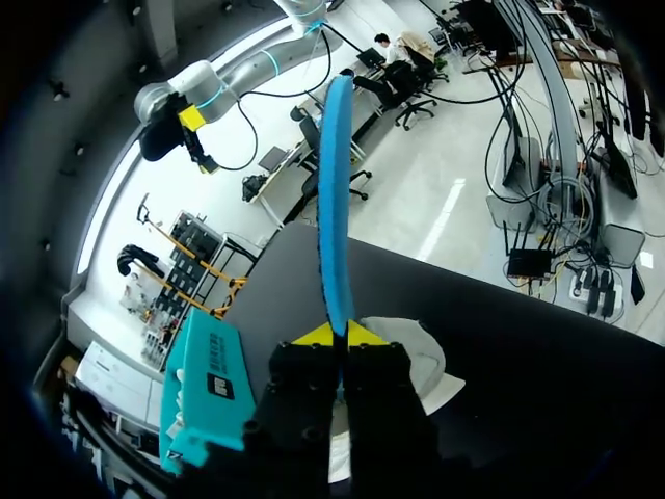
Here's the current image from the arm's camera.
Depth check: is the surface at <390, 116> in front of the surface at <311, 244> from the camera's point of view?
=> No.
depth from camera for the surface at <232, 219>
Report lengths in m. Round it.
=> Estimated at 2.8 m.
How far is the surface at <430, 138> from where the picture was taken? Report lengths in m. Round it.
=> I'd estimate 2.0 m.
